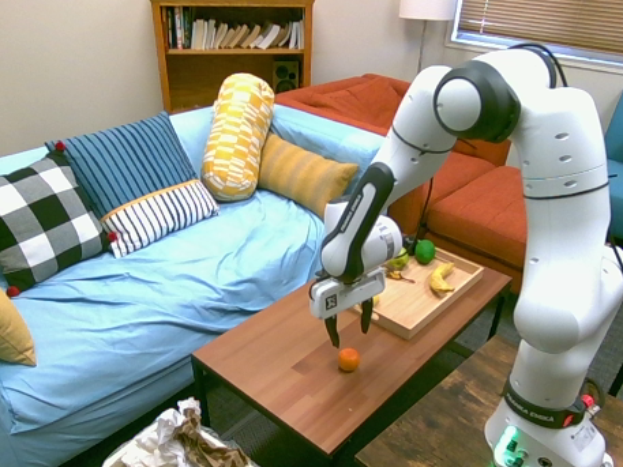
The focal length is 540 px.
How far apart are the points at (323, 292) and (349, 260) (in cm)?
17.1
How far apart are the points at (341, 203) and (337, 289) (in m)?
0.193
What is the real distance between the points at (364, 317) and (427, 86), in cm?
59.2
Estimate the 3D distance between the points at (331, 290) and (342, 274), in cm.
15.2
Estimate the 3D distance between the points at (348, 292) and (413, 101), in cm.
47.1
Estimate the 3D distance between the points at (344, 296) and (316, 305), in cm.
7.3
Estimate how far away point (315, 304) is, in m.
1.174
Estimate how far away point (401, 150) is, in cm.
89.8
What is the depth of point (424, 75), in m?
0.835
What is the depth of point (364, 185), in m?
0.941
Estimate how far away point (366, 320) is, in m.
1.284
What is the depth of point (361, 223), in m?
0.964
